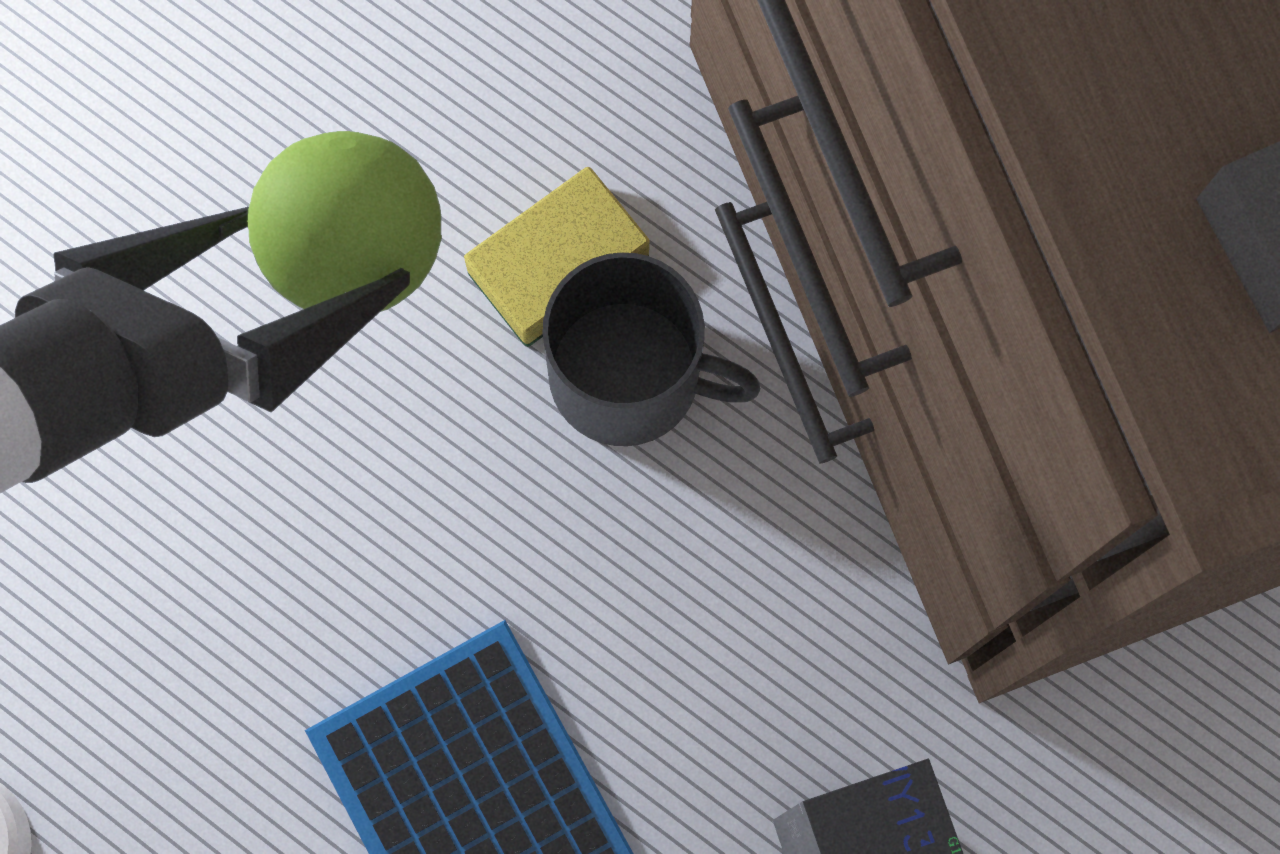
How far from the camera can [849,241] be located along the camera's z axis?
1.033 metres

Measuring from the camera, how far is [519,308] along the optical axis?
1.211 metres

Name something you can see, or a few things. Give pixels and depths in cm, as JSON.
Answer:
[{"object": "mug", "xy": [631, 350], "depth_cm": 123.5}]

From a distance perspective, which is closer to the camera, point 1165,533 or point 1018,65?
point 1018,65

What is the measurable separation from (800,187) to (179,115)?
0.411 meters

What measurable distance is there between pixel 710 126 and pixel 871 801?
0.472 metres

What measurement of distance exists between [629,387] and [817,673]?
20.2 cm

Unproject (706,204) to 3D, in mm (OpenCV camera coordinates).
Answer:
(41, -136, 1261)

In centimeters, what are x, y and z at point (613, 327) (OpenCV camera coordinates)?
(-1.6, -6.0, 123.8)

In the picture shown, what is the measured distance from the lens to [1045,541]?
34.56 inches

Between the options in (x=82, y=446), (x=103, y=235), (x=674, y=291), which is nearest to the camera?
(x=82, y=446)

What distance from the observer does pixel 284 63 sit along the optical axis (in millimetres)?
1280

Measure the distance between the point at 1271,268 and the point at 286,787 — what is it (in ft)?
2.202

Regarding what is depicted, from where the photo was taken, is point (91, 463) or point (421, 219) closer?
point (421, 219)

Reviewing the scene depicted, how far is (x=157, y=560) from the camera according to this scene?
1.207 m

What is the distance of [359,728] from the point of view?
117.1 centimetres

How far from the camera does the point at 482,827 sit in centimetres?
115.6

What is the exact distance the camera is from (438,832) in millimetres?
1155
